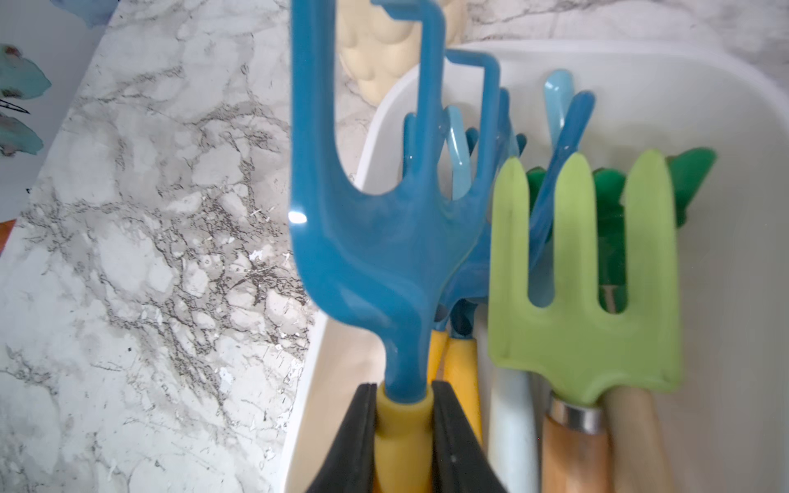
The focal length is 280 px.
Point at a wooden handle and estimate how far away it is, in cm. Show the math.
Location: (642, 468)
Edge pixels: (613, 444), (662, 437)
Apparent size = √((662 − 613)² + (444 − 437)²) = 49 px
Actual size ≈ 1.8 cm
Depth = focal length × actual size / apparent size = 280 × 1.8 / 49 = 10.3 cm
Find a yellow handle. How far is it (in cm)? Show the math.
Location: (404, 422)
Edge pixels: (374, 438), (432, 439)
Apparent size = √((432 − 374)² + (439 − 438)²) = 58 px
Actual size ≈ 1.5 cm
Depth = focal length × actual size / apparent size = 280 × 1.5 / 58 = 7.2 cm
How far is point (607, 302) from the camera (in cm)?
12.1
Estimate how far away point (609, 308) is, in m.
0.119
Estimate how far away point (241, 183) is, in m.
0.238
